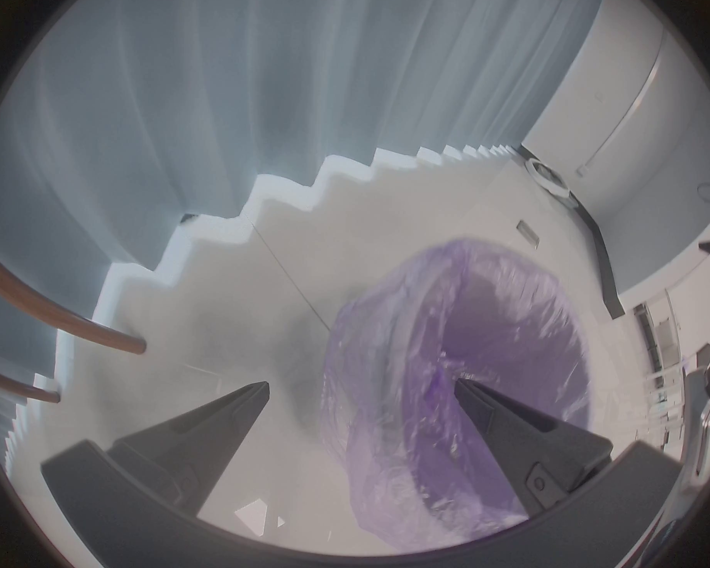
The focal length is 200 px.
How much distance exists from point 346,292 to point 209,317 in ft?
0.83

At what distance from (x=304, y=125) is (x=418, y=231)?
0.35m

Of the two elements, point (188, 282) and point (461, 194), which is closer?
point (188, 282)

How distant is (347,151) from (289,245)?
333 millimetres

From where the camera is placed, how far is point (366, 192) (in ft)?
1.70

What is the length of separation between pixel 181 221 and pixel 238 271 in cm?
21.7

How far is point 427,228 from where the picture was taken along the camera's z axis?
0.49 meters

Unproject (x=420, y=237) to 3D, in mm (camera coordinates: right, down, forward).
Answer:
(162, -117, 474)

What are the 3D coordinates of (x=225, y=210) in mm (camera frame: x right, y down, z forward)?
(-250, -143, 332)

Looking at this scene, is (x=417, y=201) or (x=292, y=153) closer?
(x=292, y=153)

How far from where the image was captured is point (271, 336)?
12.13 inches

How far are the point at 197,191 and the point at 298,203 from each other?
0.23m

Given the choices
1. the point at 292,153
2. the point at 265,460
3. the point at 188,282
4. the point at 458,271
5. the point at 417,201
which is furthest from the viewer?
the point at 417,201

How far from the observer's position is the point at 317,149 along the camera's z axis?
0.36 m

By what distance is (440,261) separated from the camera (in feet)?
0.38

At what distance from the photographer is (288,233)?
40.9 centimetres

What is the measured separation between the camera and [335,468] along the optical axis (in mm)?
230

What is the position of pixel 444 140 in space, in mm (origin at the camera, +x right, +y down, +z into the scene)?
(346, -564, 634)

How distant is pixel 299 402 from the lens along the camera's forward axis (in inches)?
10.60

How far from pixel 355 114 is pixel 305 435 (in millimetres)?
672

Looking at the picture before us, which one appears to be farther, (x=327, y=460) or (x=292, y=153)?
(x=292, y=153)

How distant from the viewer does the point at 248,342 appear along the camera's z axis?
0.969ft

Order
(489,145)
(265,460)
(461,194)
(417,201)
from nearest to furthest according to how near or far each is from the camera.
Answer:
(265,460) → (417,201) → (461,194) → (489,145)
